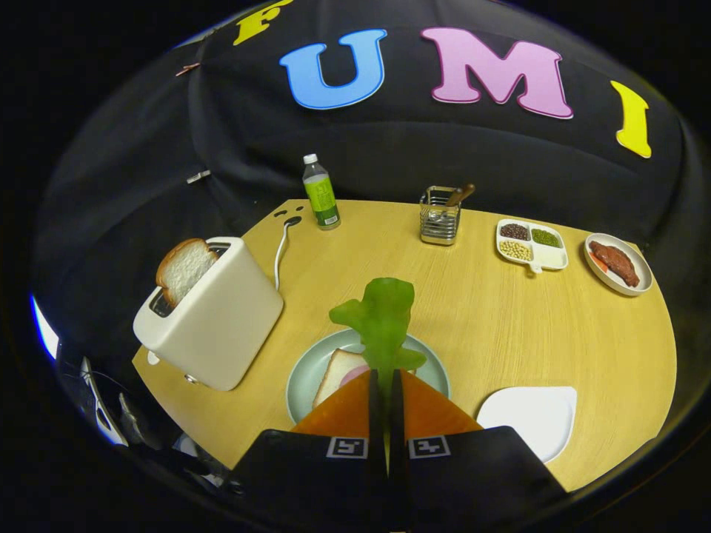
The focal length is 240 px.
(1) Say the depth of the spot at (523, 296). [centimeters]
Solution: 33.4 centimeters
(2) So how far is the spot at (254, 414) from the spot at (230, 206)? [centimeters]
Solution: 91.2 centimeters
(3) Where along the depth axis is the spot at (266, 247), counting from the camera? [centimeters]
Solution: 62.7 centimeters
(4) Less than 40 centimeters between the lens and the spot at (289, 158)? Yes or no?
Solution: No
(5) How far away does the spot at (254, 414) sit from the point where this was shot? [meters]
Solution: 0.263 meters
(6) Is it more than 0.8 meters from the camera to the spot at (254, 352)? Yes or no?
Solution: No
